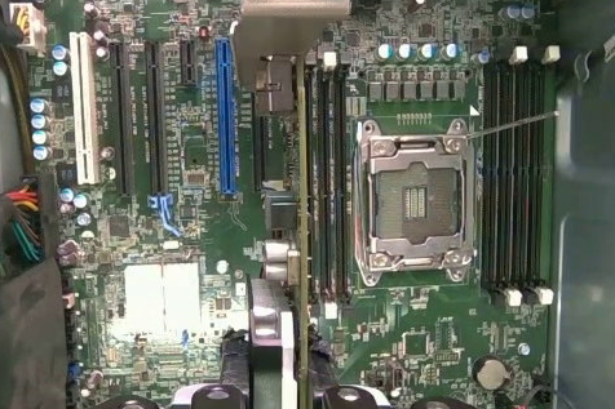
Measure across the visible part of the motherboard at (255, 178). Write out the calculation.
Real size ≈ 30.3 cm
Endpoints: (60, 183), (551, 172)
Size in the image = √((551 − 60)² + (183 − 172)²) = 491 px
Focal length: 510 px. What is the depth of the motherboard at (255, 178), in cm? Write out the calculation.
Depth = focal length × real size ÷ size in the image = 510 × 30.3 ÷ 491 = 31.5 cm
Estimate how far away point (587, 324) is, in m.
0.30
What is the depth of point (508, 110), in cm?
31.1
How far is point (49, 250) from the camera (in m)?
0.29
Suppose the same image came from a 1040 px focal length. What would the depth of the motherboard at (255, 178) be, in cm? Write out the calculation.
Depth = focal length × real size ÷ size in the image = 1040 × 30.3 ÷ 491 = 64.2 cm
